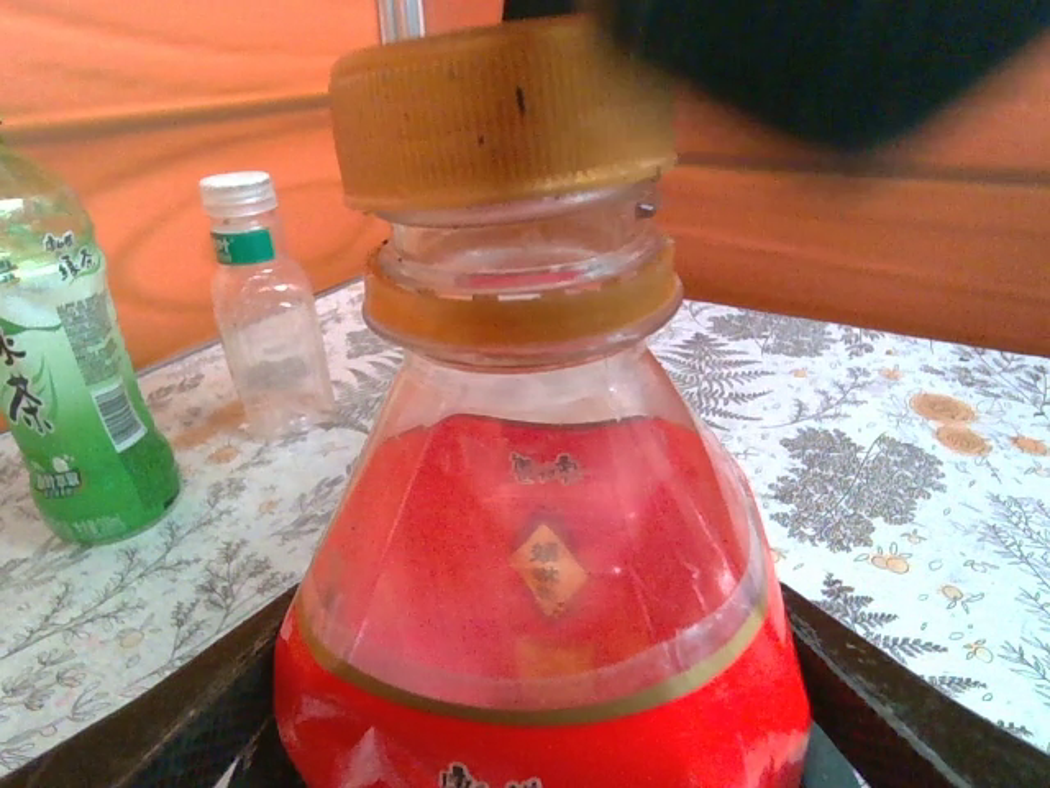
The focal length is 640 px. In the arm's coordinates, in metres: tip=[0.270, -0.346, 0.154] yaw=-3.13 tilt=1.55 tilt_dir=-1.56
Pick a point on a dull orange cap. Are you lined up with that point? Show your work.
Dull orange cap: pixel (501, 114)
Going straight down, the gripper lands at: (537, 613)
Offset right in the image: about -0.001 m
Offset up in the image: about -0.007 m (as if seen from straight overhead; perspective puts the point's pixel above the landing spot)
Image right, in the arm's axes = (cos(yaw), sin(yaw)) = (cos(-3.13), sin(-3.13)) = (-1.000, -0.012)
Image up, in the arm's axes = (-sin(yaw), cos(yaw)) = (0.012, -1.000)
Move = offset right * image right + offset up * image up = -0.001 * (-1.000, -0.012) + (-0.007) * (0.012, -1.000) = (0.001, 0.007) m
Goal = tip + move = (0.270, -0.346) + (0.001, 0.007) = (0.271, -0.339) m
Distance to move = sqrt(0.001^2 + 0.007^2) = 0.007 m
Lined up (within 0.02 m)? 0.007 < 0.02, so yes
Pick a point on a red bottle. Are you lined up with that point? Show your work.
Red bottle: pixel (542, 642)
Going straight down, the gripper lands at: (537, 613)
Offset right in the image: about 0.002 m
Offset up in the image: about -0.026 m
Image right, in the arm's axes = (cos(yaw), sin(yaw)) = (cos(-3.13), sin(-3.13)) = (-1.000, -0.012)
Image up, in the arm's axes = (-sin(yaw), cos(yaw)) = (0.012, -1.000)
Move = offset right * image right + offset up * image up = 0.002 * (-1.000, -0.012) + (-0.026) * (0.012, -1.000) = (-0.002, 0.026) m
Goal = tip + move = (0.270, -0.346) + (-0.002, 0.026) = (0.268, -0.320) m
Distance to move = sqrt((-0.002)^2 + 0.026^2) = 0.026 m
Lined up (within 0.02 m)? 0.026 >= 0.02, so no
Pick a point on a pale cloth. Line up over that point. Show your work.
Pale cloth: pixel (917, 494)
Going straight down, the gripper lands at: (537, 613)
Offset right in the image: about 0.207 m
Offset up in the image: about 0.219 m
Image right, in the arm's axes = (cos(yaw), sin(yaw)) = (cos(-3.13), sin(-3.13)) = (-1.000, -0.012)
Image up, in the arm's axes = (-sin(yaw), cos(yaw)) = (0.012, -1.000)
Move = offset right * image right + offset up * image up = 0.207 * (-1.000, -0.012) + 0.219 * (0.012, -1.000) = (-0.204, -0.221) m
Goal = tip + move = (0.270, -0.346) + (-0.204, -0.221) = (0.066, -0.567) m
Distance to move = sqrt((-0.204)^2 + (-0.221)^2) = 0.301 m
Already lined up (within 0.02 m)? 0.301 >= 0.02, so no
